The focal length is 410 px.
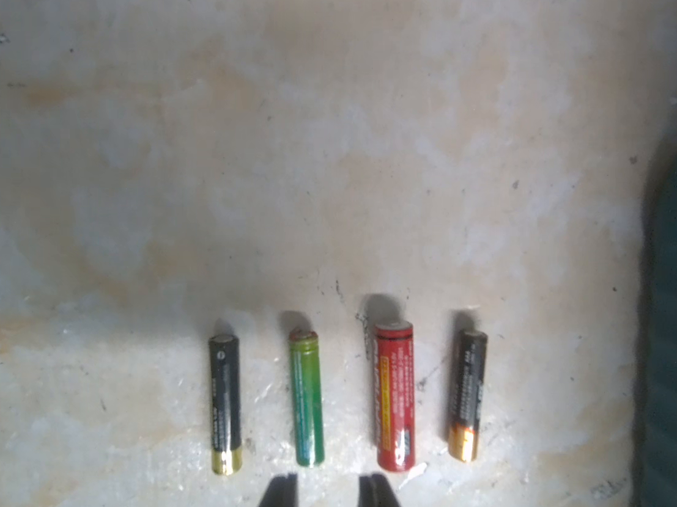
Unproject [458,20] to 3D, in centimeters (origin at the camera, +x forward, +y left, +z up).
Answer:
(13.6, -3.9, 7.2)

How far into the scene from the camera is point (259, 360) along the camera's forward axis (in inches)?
5.60

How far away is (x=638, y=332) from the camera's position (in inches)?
6.06

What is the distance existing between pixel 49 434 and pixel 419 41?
0.572 ft

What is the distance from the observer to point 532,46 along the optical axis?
0.457 feet

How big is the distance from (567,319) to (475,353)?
0.041 metres

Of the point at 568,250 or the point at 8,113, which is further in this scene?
the point at 568,250

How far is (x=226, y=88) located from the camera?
0.433 feet

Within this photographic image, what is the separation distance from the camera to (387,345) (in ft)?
0.440

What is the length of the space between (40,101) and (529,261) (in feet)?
0.552

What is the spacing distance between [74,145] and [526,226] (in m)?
0.152

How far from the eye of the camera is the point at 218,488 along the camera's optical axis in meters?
0.146

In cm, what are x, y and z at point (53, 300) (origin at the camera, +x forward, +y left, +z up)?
(13.4, 9.3, -1.4)

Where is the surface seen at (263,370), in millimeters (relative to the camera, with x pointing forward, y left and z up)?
(143, 26, -39)

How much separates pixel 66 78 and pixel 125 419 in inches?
4.15

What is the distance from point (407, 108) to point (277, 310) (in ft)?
0.254

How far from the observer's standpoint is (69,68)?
128mm

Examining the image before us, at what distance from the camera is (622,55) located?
142mm

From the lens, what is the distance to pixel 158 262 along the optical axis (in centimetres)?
13.6
